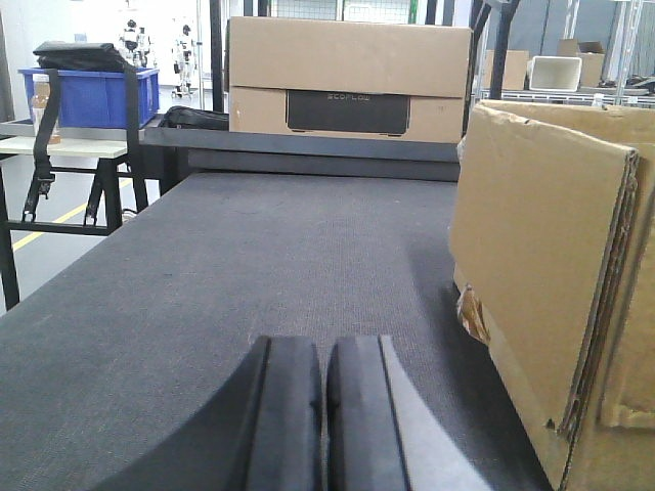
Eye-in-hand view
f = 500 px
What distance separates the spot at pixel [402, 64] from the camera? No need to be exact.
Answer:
41 inches.
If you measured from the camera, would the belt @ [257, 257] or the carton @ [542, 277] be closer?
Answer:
The carton.
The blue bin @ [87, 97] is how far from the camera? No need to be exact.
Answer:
65 inches.
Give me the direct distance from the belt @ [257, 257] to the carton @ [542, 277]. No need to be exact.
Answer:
15 inches.
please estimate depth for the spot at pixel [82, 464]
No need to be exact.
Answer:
12 inches.
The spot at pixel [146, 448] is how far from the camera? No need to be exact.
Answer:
12 inches.
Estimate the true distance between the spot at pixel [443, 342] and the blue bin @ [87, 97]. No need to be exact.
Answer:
62 inches.
